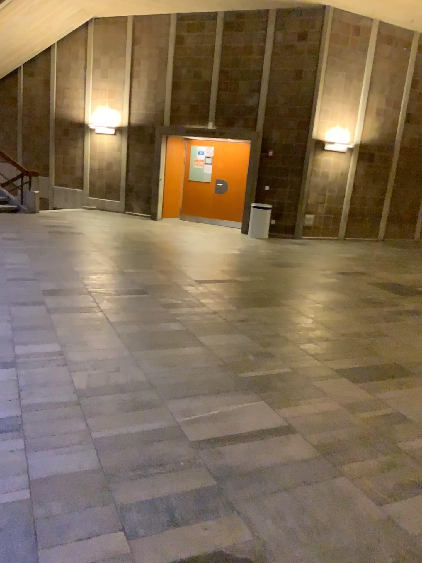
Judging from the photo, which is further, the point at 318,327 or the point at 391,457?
the point at 318,327

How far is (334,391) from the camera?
3.03 meters

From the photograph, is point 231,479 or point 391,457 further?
point 391,457

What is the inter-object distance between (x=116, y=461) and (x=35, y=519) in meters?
0.44

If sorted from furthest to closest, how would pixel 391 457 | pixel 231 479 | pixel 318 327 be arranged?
pixel 318 327, pixel 391 457, pixel 231 479

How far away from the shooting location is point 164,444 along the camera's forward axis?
2.28 m

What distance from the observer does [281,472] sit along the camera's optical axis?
215cm

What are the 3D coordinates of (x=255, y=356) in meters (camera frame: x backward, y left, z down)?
(-3.51, -0.34, 0.61)

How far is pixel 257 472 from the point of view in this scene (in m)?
2.13

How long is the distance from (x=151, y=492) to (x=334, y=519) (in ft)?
2.46

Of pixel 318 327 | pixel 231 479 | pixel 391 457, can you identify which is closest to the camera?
pixel 231 479

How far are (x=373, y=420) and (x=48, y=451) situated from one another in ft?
5.86

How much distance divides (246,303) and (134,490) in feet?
9.78

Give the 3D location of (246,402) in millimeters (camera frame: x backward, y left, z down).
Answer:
(-2783, -215, 760)

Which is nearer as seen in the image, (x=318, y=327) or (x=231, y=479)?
(x=231, y=479)

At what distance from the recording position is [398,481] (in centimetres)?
217

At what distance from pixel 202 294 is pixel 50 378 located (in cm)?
233

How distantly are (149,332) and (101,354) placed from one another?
0.61 m

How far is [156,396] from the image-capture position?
2762 millimetres

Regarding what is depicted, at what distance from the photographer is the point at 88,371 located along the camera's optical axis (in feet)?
9.79

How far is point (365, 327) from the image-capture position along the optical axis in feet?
14.3

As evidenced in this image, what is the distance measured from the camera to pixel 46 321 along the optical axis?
382cm

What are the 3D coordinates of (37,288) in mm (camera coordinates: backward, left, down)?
(-4703, 1746, 129)
